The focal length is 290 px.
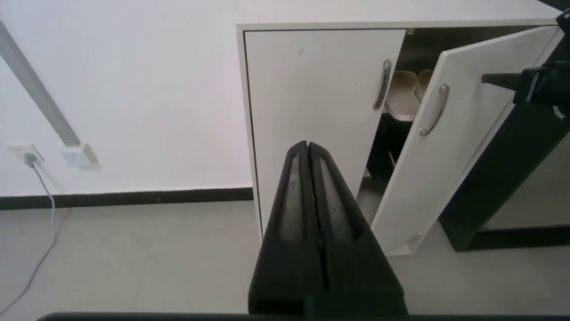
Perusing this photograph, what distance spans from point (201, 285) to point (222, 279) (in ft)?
0.201

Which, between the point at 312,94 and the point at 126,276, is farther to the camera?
the point at 126,276

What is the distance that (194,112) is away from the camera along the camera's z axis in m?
0.796

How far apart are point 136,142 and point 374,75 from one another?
0.704m

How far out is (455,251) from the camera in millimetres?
954

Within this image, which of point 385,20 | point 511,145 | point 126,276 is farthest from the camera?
point 126,276

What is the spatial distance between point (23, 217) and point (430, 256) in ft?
4.560

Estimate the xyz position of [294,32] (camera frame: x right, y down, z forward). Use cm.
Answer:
(1.5, -17.6, 39.4)

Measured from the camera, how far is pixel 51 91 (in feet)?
2.386

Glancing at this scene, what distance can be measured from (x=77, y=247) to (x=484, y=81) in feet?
3.835

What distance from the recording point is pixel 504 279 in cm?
90.2

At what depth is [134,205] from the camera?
3.438 feet

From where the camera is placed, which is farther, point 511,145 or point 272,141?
point 511,145

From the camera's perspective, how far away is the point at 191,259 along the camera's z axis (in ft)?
3.028

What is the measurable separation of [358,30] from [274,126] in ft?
0.645

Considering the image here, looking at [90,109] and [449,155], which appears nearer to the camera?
[449,155]

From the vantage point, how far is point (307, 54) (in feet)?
1.371

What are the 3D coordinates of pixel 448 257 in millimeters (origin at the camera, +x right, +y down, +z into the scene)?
(537, 304, 943)

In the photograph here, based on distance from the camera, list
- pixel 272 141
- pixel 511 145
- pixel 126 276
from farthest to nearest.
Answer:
pixel 126 276 → pixel 511 145 → pixel 272 141

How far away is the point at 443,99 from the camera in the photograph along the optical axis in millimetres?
432

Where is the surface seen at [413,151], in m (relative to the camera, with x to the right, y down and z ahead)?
(0.229, -0.022, 0.513)

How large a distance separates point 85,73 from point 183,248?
57.0 cm

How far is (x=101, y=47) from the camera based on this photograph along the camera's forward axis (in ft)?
2.166
